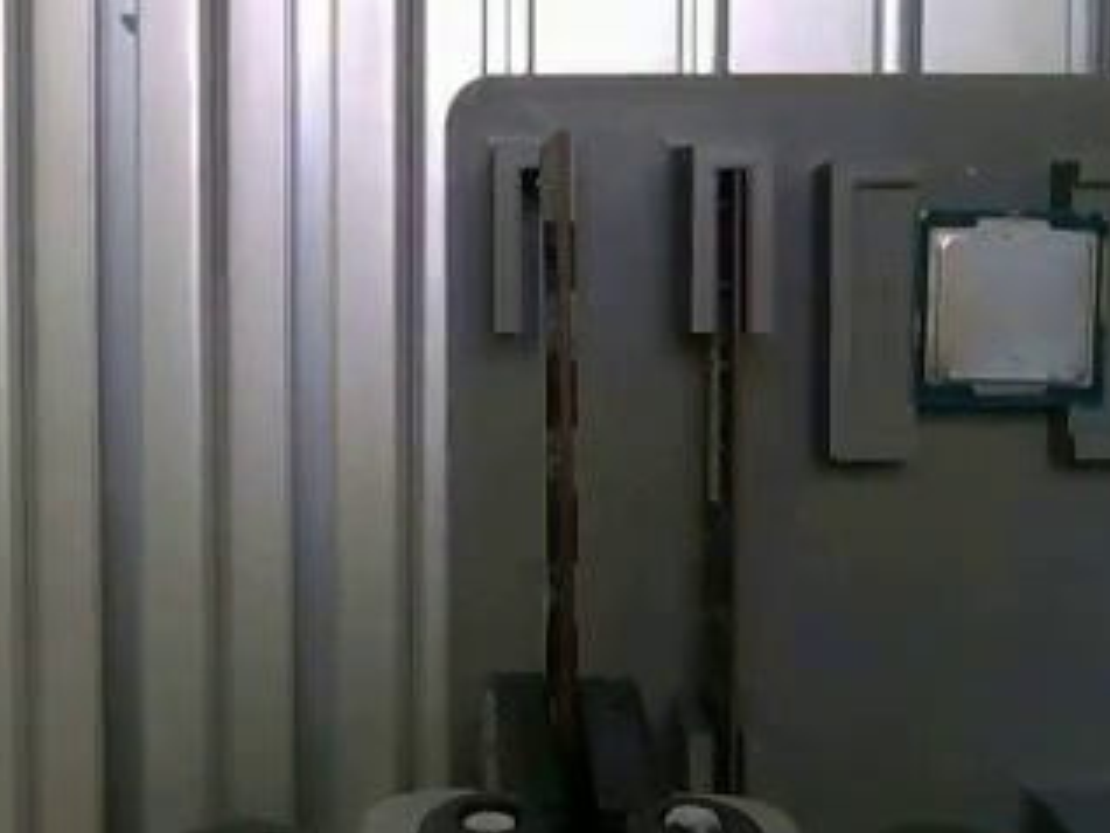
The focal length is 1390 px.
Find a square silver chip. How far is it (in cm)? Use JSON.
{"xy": [1006, 309], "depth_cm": 26.1}
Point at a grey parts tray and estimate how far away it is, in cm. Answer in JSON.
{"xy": [992, 600], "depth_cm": 27.5}
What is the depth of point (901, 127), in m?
0.271
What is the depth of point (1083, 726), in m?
0.276
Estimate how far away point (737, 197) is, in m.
0.251
